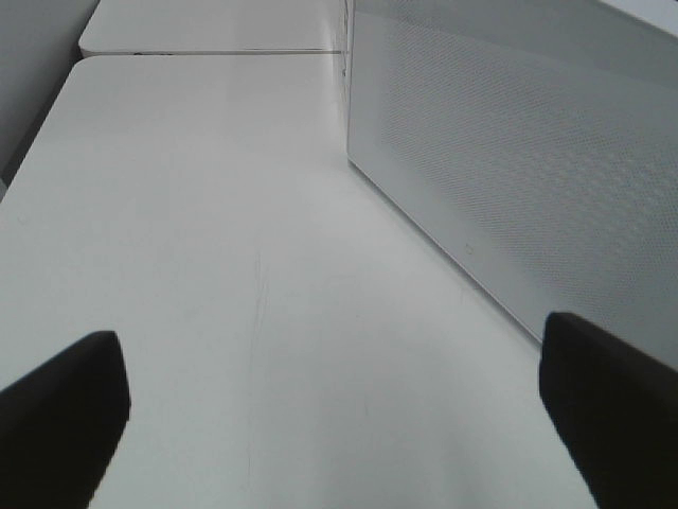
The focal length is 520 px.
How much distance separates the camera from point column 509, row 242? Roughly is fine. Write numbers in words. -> Thirty-eight centimetres
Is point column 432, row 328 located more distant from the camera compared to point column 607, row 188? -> Yep
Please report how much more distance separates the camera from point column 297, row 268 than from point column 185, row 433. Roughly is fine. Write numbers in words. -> Nine centimetres
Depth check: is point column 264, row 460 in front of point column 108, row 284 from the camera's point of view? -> Yep
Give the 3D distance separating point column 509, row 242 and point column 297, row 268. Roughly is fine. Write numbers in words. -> Eighteen centimetres
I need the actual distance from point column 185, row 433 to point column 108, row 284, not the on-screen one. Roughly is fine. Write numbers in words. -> Fifteen centimetres
